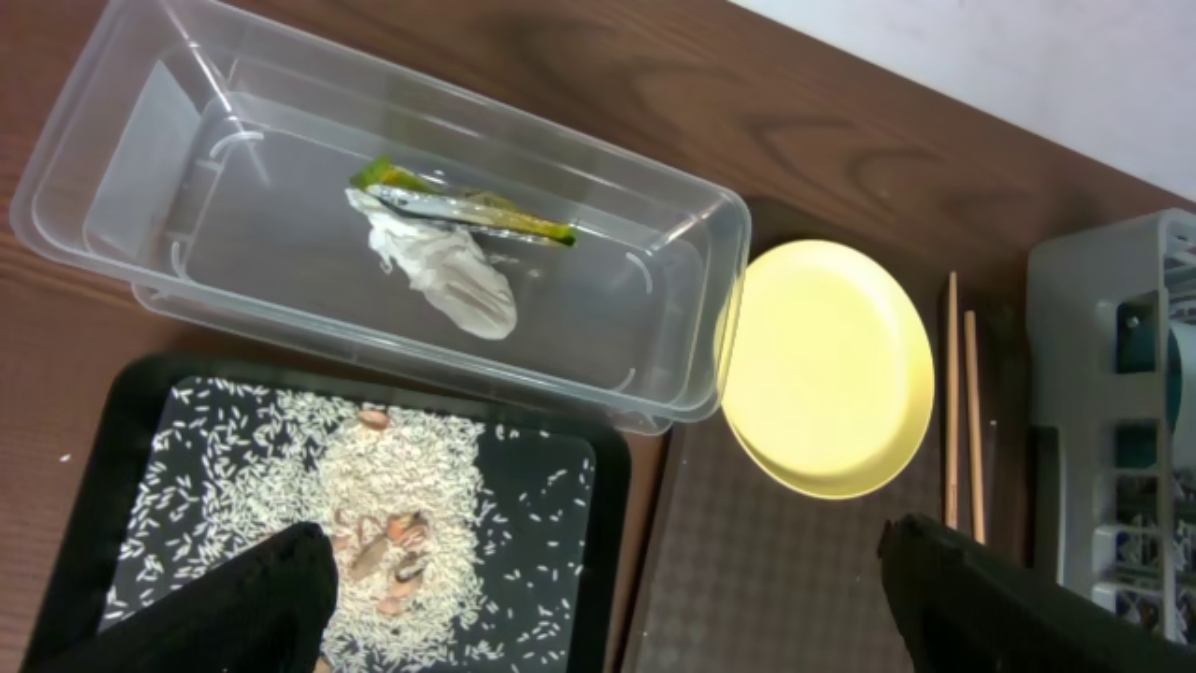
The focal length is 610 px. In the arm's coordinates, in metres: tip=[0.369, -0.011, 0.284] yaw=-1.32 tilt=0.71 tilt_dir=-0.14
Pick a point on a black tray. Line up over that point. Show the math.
Black tray: at (85, 569)
Where the gripper would land: (449, 480)
Gap right in the image: about -0.175 m
Gap up in the image: about -0.044 m
Image right, in the arm's axes = (cos(yaw), sin(yaw)) = (cos(-1.32), sin(-1.32)) = (0.248, -0.969)
Image up, in the arm's axes = (-sin(yaw), cos(yaw)) = (0.969, 0.248)
Move = gap right * image right + gap up * image up = -0.175 * (0.248, -0.969) + (-0.044) * (0.969, 0.248) = (-0.086, 0.159) m
Target = tip + move = (0.369, -0.011) + (-0.086, 0.159) = (0.283, 0.148) m
Length of the move = sqrt((-0.086)^2 + 0.159^2) = 0.181 m
Lined up to begin with (within 0.02 m)? 0.181 >= 0.02, so no
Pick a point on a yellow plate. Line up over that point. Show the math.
Yellow plate: at (828, 395)
Where the gripper would land: (449, 480)
Gap right in the image: about 0.271 m
Gap up in the image: about 0.061 m
Image right, in the arm's axes = (cos(yaw), sin(yaw)) = (cos(-1.32), sin(-1.32)) = (0.248, -0.969)
Image up, in the arm's axes = (-sin(yaw), cos(yaw)) = (0.969, 0.248)
Move = gap right * image right + gap up * image up = 0.271 * (0.248, -0.969) + 0.061 * (0.969, 0.248) = (0.126, -0.247) m
Target = tip + move = (0.369, -0.011) + (0.126, -0.247) = (0.495, -0.258) m
Length of the move = sqrt(0.126^2 + (-0.247)^2) = 0.277 m
Lined up to begin with (within 0.02 m)? 0.277 >= 0.02, so no
